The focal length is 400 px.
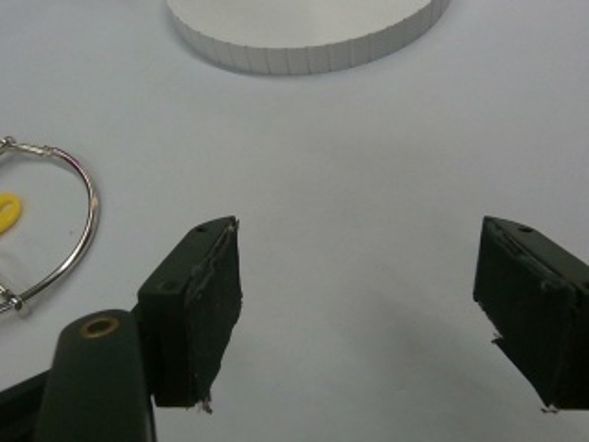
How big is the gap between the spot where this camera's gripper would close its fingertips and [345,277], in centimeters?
3.5

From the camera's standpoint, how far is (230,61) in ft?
0.680

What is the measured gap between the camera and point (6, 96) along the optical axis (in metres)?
0.224

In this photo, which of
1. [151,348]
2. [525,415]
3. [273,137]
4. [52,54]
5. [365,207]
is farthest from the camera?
[52,54]

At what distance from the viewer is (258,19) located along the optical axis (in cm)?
20.8

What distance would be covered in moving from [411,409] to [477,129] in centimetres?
11.7

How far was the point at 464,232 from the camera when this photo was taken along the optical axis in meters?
0.146

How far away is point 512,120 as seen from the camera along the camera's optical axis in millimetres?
168

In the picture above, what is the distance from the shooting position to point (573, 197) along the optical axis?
5.74 inches

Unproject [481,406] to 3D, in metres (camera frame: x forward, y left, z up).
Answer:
(0.117, -0.057, -0.056)

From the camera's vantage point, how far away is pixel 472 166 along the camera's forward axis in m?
0.159

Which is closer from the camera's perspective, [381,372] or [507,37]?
[381,372]

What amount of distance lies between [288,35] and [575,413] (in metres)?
0.191

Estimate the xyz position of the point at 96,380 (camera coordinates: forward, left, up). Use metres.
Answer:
(0.055, 0.026, -0.021)

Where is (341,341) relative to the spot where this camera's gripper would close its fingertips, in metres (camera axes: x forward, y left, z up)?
(0.021, 0.001, -0.034)

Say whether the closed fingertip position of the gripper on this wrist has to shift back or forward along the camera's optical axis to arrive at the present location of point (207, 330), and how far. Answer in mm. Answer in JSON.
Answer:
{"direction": "back", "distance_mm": 38}

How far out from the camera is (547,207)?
0.477 ft

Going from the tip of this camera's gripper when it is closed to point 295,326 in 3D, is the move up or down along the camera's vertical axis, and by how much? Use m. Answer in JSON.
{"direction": "down", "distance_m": 0.030}

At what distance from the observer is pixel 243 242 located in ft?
0.517

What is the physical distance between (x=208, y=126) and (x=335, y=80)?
6.5cm

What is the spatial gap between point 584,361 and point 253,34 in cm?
19.4

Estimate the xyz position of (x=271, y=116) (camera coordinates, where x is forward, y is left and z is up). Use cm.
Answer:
(18.9, 1.0, 4.9)

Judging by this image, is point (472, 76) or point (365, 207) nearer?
point (365, 207)

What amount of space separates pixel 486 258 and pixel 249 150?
4.75 inches

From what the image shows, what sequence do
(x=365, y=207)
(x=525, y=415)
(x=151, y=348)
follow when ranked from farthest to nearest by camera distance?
(x=365, y=207) > (x=525, y=415) > (x=151, y=348)

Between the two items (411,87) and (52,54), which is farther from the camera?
(52,54)

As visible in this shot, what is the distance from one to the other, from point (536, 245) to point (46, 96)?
23.9 cm
